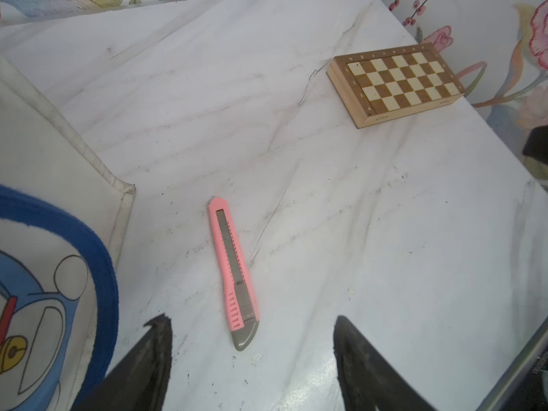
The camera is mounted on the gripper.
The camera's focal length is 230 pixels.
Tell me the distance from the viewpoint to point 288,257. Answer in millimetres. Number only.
295

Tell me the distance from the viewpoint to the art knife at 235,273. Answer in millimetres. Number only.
261

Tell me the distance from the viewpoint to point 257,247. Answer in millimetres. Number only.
288

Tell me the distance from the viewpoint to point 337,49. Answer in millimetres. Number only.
452

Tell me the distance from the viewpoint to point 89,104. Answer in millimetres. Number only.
284

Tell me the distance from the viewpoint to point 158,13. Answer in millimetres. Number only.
364

